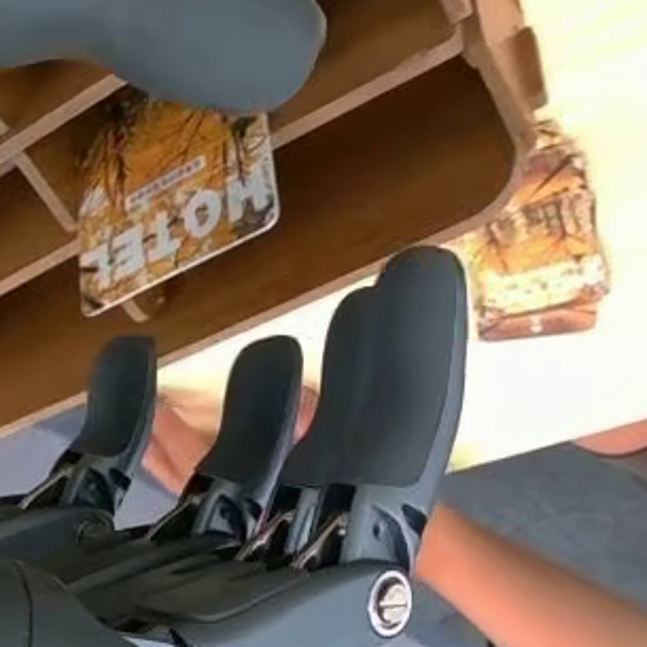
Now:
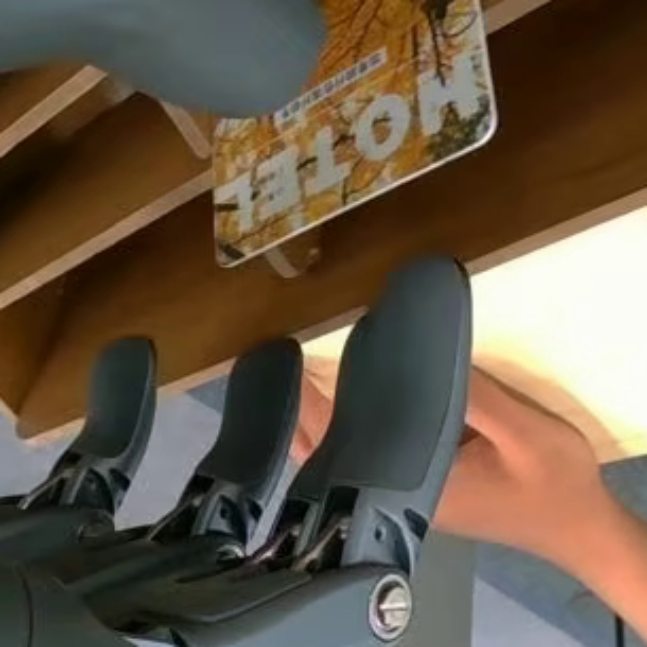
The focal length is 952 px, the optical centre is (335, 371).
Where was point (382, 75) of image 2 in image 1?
[202, 175]
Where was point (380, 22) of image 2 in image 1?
[200, 136]
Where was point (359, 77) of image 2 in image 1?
[186, 176]
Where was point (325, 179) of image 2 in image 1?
[162, 250]
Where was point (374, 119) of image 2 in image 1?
[196, 208]
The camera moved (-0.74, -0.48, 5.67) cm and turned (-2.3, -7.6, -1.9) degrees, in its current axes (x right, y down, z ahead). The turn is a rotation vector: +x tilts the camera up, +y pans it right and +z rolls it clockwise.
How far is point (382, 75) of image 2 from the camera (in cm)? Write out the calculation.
Same point in image 1: (202, 175)
Lens distortion: small
Corrected for the turn = (202, 175) rotated by (2.3, 7.6, 1.9) degrees = (336, 135)
Parallax in y = 135 - 75 = 60 px
Pixels from centre = 135 - 371 = -236 px
Depth = (focal length × move down - pixels from centre × move ahead) / parallax = (952 × (-0.48) - (-236) × 5.67) / 60 = (-456.96 - (-1338.12)) / 60 = 881.16 / 60 = 14.7 cm
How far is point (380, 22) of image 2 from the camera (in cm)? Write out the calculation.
Same point in image 1: (200, 136)
Lens distortion: small
Corrected for the turn = (200, 136) rotated by (2.3, 7.6, 1.9) degrees = (335, 95)
Parallax in y = 95 - 22 = 73 px
Pixels from centre = 95 - 371 = -276 px
Depth = (focal length × move down - pixels from centre × move ahead) / parallax = (952 × (-0.48) - (-276) × 5.67) / 73 = (-456.96 - (-1564.92)) / 73 = 1107.96 / 73 = 15.2 cm
